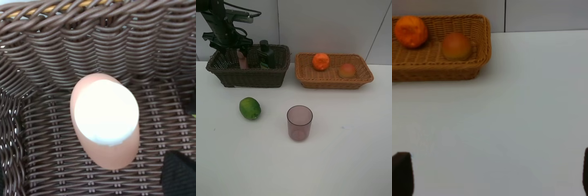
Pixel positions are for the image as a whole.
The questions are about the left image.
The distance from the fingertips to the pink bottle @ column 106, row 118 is 3.9 centimeters.
